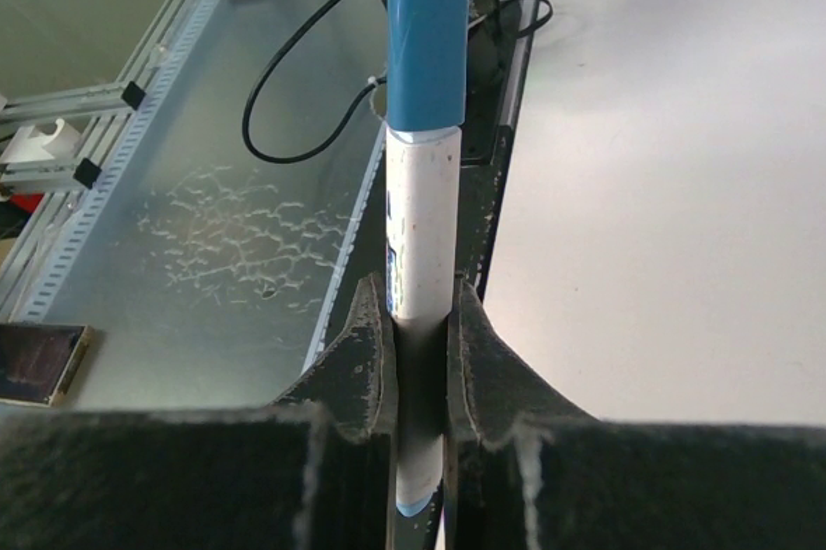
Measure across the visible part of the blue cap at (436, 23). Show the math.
Physical span ~ 1.1 cm
Endpoints: (389, 23), (466, 24)
Span in pixels = sqrt((466 - 389)**2 + (24 - 23)**2) = 77 px
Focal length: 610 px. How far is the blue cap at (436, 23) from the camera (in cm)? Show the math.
Distance = focal length * physical span / span in pixels = 610 * 1.1 / 77 = 8.7 cm
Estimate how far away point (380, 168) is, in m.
0.549
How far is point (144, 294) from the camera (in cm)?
57.3
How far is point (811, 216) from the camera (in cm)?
38.9
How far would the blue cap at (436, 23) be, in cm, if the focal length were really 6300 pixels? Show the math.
Distance = focal length * physical span / span in pixels = 6300 * 1.1 / 77 = 90.0 cm
